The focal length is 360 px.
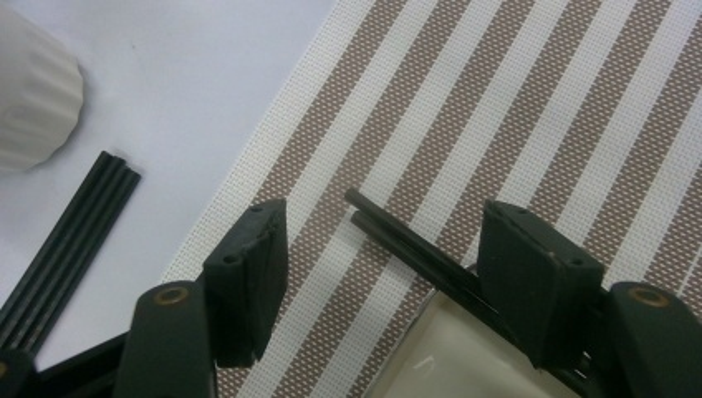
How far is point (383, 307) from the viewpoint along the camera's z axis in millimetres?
130

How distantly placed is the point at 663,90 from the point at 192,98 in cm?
18.3

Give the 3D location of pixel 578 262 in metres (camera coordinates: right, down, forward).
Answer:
(0.043, 0.012, 0.067)

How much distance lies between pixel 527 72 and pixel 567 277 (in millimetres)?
101

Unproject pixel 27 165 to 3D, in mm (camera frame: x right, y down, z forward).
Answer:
(-128, -14, 142)

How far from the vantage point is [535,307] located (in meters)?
0.073

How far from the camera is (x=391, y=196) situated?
13.6 centimetres

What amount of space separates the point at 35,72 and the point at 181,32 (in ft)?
0.178

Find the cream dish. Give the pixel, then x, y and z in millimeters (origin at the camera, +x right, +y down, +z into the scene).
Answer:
[429, 355], at (27, 54, 124)

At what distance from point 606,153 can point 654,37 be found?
0.050 metres

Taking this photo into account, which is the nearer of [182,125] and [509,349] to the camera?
[509,349]

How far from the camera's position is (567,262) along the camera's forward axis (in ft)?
0.219

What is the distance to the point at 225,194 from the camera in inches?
5.56

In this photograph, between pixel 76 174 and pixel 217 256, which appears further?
pixel 76 174

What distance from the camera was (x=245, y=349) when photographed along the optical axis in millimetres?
71

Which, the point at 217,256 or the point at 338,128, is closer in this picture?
the point at 217,256

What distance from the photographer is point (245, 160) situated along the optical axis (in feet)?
0.468

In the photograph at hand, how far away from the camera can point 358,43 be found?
14.6cm
